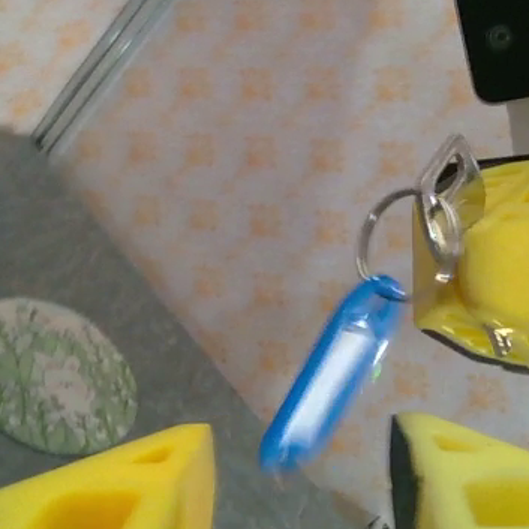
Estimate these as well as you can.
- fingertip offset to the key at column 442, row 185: right: 2.7 cm; up: 2.7 cm; forward: 4.4 cm
